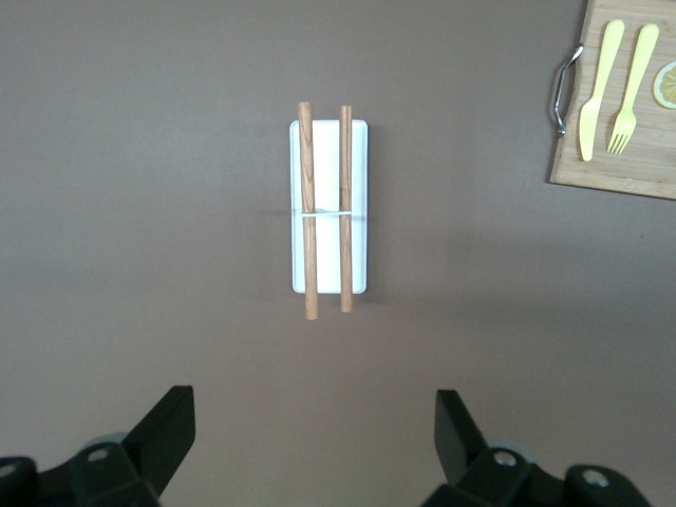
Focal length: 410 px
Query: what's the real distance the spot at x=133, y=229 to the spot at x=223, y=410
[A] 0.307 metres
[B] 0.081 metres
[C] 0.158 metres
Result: [A] 0.307 metres
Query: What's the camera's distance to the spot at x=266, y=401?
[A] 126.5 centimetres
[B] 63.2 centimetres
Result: [B] 63.2 centimetres
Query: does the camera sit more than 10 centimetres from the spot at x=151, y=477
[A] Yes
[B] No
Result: [A] Yes
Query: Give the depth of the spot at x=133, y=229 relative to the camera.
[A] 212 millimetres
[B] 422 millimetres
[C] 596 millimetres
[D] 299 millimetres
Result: [C] 596 millimetres
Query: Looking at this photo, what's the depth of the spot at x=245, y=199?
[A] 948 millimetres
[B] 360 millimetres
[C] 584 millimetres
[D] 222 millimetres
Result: [C] 584 millimetres
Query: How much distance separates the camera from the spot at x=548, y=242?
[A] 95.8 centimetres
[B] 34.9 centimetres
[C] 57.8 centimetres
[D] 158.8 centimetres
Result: [C] 57.8 centimetres
